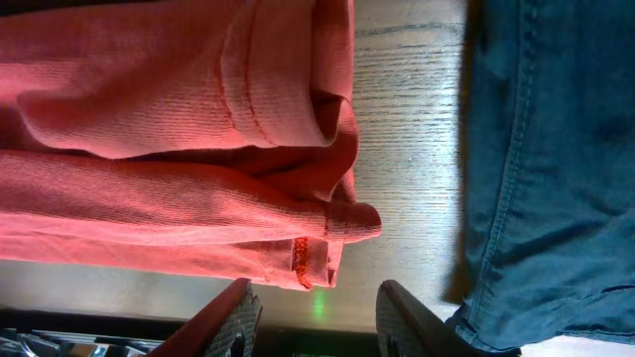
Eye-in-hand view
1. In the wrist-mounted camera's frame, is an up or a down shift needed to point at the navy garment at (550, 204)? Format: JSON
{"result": "up"}
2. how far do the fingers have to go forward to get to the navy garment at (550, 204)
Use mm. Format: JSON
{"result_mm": 11}
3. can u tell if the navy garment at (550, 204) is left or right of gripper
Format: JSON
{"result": "right"}
